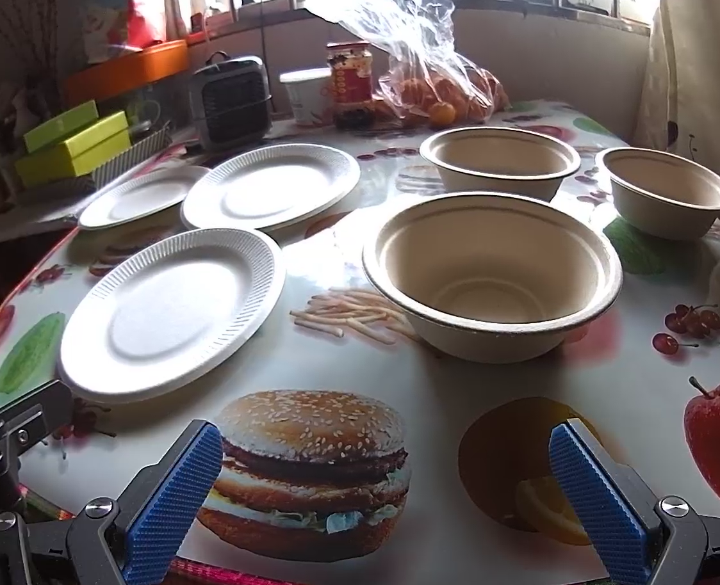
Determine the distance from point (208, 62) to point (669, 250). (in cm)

63.2 cm

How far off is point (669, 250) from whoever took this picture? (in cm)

24.2 cm

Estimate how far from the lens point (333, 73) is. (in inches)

20.2 in

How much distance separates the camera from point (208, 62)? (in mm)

500 mm

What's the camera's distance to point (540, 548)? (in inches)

4.4 in

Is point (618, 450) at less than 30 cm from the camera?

yes

